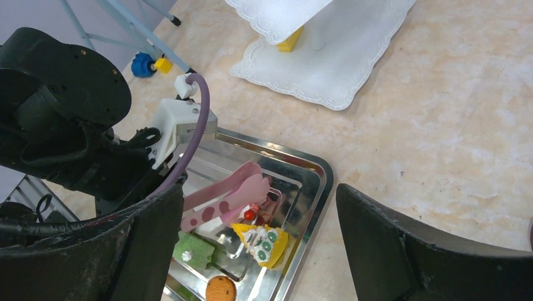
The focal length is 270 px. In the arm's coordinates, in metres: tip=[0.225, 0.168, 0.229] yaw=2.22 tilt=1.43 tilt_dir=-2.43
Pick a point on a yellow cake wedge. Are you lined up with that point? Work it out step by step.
Yellow cake wedge: pixel (261, 241)
Where the gripper would land if lowered vertically: (332, 257)
Error right in the picture ≈ -0.074 m
Error up in the picture ≈ 0.016 m
Picture right, in the arm's axes = (cos(yaw), sin(yaw)) = (cos(2.22), sin(2.22)) = (-0.605, 0.797)
Picture up, in the arm's axes = (-sin(yaw), cos(yaw)) = (-0.797, -0.605)
Move = error right × picture right + error up × picture up = -0.074 × (-0.605, 0.797) + 0.016 × (-0.797, -0.605) = (0.032, -0.069) m
New position = tip + move = (0.225, 0.168) + (0.032, -0.069) = (0.257, 0.099) m
Length of the move = √(0.032² + (-0.069)²) = 0.076 m
Lined up (within 0.02 m)? 0.076 ≥ 0.02, so no
